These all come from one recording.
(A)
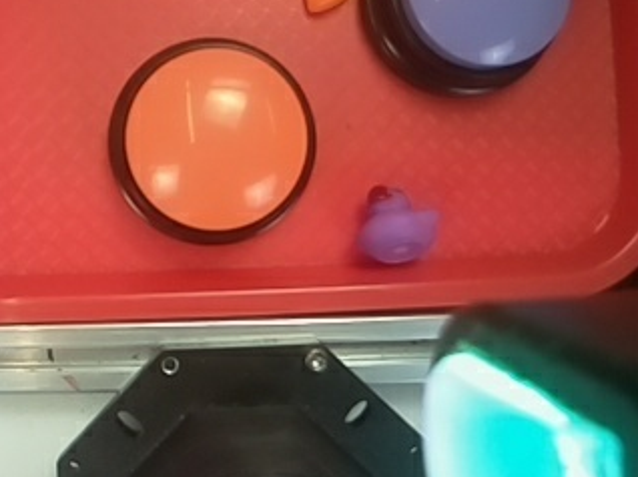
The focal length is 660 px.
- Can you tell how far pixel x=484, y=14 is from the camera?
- Around 10.5 in.
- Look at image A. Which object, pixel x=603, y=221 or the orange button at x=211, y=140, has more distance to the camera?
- Pixel x=603, y=221.
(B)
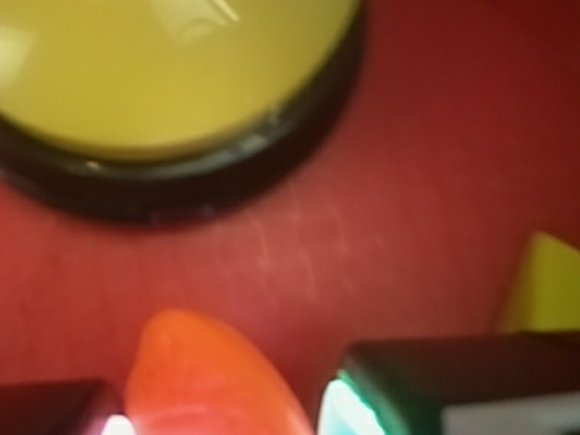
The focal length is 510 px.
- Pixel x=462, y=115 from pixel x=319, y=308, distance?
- Around 2.1 in.
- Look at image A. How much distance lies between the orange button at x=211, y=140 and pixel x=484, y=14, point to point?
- Around 4.7 in.
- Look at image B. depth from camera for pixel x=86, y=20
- Around 2.7 in.
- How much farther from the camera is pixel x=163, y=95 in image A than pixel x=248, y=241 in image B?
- 5.7 in.
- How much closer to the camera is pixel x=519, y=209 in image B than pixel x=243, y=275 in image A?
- 6.7 in.
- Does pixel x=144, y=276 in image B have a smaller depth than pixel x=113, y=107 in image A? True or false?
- True.
